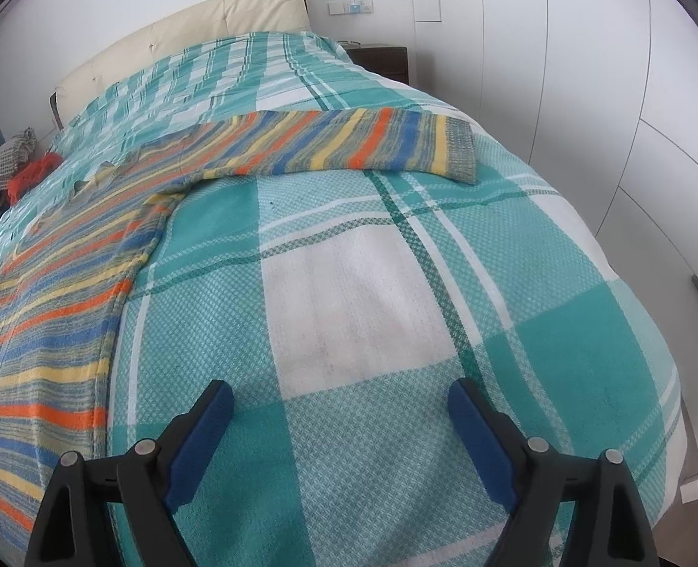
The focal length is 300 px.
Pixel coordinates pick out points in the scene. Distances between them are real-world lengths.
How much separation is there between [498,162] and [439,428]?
20.0 centimetres

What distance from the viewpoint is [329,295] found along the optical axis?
5.33 inches

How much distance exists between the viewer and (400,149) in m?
0.20

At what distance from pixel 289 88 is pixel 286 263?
0.37 metres

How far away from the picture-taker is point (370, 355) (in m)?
0.12

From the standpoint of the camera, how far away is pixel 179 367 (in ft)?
0.39

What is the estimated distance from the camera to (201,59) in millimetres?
962

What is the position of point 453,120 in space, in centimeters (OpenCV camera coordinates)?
(9.7, -15.2, 23.8)

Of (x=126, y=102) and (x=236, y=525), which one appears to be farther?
(x=126, y=102)

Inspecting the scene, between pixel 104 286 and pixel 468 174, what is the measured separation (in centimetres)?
26.0

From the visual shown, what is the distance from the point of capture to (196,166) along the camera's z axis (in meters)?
0.25

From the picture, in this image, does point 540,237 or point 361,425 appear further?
point 540,237

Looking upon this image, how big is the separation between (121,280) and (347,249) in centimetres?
14.6

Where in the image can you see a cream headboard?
(178, 38)

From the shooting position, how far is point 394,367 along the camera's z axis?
0.11 m

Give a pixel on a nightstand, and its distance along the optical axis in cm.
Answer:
(378, 61), 119.8 cm

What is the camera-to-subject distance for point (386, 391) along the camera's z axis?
10.7cm

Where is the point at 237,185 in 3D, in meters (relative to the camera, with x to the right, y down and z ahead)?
(-0.084, -0.076, 0.211)

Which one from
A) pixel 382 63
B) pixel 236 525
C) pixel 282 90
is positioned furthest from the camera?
pixel 382 63
